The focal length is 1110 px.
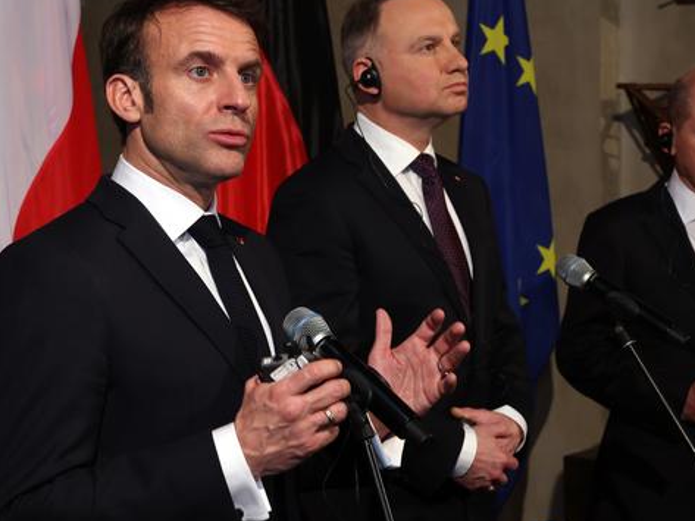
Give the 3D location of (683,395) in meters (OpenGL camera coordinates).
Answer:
(0.78, -0.31, -2.57)

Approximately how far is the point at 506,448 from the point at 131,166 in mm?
1003

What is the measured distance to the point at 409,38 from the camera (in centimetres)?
248

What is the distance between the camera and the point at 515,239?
3.67m

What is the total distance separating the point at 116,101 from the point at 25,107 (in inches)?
38.0

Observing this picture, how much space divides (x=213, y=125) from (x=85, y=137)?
1.09 m

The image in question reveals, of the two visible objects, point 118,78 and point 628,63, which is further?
point 628,63

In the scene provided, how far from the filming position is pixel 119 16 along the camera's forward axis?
1663 millimetres

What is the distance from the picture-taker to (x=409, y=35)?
2477 millimetres

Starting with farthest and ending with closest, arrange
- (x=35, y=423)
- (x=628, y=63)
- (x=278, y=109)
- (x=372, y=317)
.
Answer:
1. (x=628, y=63)
2. (x=278, y=109)
3. (x=372, y=317)
4. (x=35, y=423)

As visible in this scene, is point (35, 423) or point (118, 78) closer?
point (35, 423)

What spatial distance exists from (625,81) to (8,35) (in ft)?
7.91

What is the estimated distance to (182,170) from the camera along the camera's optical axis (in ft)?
5.26

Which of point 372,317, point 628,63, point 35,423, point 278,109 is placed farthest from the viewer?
point 628,63

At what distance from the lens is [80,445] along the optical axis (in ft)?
4.49

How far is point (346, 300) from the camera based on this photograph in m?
2.26

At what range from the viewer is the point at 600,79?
13.1 feet

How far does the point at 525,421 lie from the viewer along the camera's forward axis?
2.35 m

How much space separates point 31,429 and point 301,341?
0.35 metres

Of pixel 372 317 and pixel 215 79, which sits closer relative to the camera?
pixel 215 79

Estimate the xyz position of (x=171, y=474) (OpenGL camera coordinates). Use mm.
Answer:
(-215, -262, -1355)

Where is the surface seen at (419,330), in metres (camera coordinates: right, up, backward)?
(0.12, -0.12, -1.81)

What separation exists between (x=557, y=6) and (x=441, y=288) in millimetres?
2122
